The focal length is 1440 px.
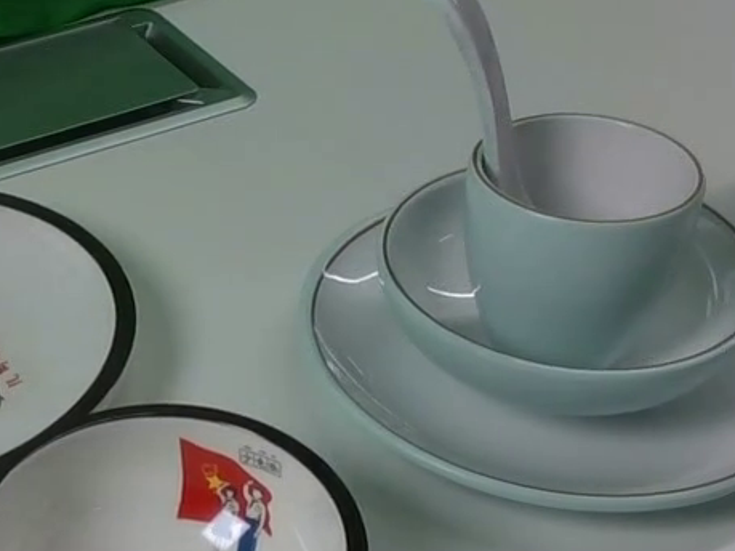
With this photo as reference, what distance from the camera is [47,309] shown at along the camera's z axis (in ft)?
1.820

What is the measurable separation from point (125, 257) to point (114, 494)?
177 millimetres

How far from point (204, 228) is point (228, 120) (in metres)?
0.090

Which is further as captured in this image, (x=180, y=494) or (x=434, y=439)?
(x=434, y=439)

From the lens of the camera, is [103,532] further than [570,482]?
No

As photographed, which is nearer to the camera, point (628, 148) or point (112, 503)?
point (112, 503)

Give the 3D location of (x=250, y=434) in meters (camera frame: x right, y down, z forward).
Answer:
(-0.035, 0.049, 0.442)

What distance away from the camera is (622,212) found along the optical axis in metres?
0.526

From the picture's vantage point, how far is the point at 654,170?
52.2 cm

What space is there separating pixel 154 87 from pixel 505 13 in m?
0.202

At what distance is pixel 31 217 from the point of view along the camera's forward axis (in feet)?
1.899

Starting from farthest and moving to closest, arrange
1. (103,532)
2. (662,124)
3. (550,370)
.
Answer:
(662,124) > (550,370) > (103,532)

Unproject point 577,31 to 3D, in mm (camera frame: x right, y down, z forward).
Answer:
(106, -126, 788)

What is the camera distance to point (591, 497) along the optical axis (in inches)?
19.26

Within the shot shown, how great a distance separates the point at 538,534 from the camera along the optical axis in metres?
0.493

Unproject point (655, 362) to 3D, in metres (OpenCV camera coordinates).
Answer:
(0.098, 0.031, 0.526)

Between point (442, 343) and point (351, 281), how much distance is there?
3.04 inches

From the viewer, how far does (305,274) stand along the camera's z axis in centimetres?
60.0

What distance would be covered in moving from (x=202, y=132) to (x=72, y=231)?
0.133m

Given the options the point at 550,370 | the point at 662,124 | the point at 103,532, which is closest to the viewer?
the point at 103,532

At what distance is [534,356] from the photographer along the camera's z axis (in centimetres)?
52.0

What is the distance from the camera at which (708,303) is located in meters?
0.540

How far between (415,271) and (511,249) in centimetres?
6.4
